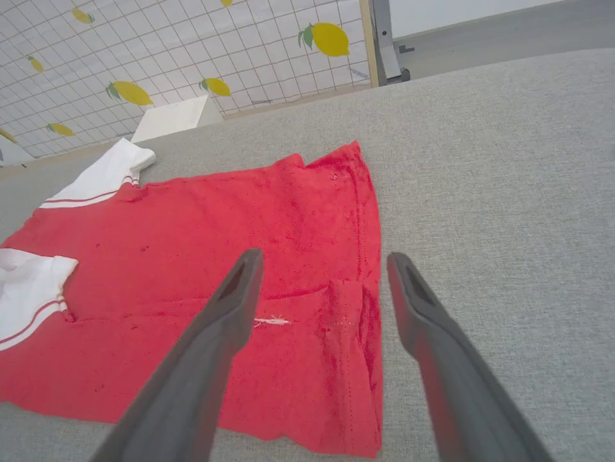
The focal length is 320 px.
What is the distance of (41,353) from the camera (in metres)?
0.281

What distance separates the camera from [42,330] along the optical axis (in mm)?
294

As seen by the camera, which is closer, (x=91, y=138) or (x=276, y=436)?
(x=276, y=436)

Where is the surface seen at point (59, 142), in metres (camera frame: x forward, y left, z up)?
(1.098, 0.871, 0.313)

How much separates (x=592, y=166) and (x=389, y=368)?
0.719 ft

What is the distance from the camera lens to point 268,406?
202 mm

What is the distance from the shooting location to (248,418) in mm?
203

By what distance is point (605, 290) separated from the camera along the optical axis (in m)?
0.188

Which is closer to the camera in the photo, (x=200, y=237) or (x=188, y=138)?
(x=200, y=237)

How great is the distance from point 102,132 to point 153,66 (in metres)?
0.359

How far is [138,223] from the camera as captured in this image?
334mm

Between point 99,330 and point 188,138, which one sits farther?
point 188,138

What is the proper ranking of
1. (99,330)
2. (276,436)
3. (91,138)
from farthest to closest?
(91,138) > (99,330) > (276,436)

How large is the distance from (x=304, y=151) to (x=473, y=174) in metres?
0.162

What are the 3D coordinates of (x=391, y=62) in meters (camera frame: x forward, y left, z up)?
(0.838, -0.227, 0.454)

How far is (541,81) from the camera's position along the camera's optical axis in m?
0.298

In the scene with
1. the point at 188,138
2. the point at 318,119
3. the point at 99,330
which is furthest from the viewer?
the point at 188,138

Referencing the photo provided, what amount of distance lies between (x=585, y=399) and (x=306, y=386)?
0.520 ft

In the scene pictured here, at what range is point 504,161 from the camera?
25.5cm

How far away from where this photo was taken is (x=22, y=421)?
25.5 cm

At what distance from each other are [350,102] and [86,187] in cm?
34.6

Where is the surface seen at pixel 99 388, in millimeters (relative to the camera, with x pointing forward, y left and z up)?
(246, 163, -124)

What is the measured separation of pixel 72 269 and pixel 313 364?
0.909ft
